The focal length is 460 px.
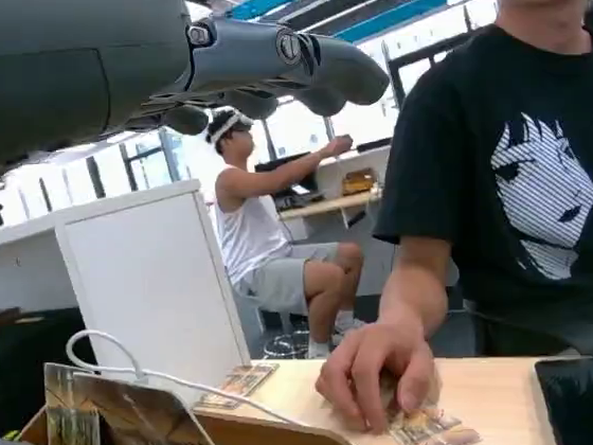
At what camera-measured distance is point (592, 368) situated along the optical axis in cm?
38.6

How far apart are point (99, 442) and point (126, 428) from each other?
87mm

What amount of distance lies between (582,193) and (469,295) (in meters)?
0.211

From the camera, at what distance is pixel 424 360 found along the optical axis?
406mm

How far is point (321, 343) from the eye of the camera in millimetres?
1783

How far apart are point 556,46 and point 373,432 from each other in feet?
1.921

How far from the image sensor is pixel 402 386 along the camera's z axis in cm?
38.5

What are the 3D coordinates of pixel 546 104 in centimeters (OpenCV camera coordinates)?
(33.8, -16.0, 64.4)

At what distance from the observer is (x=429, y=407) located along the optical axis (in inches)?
15.21

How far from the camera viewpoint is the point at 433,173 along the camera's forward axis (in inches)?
25.53

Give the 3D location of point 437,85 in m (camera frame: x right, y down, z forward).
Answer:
(0.200, -0.196, 0.667)

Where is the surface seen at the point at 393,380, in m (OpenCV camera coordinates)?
(0.087, 0.144, 0.417)

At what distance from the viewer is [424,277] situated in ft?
2.017

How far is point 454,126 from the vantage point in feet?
2.143

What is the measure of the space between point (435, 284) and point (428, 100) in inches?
10.29

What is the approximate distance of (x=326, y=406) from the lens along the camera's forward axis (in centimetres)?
42.0
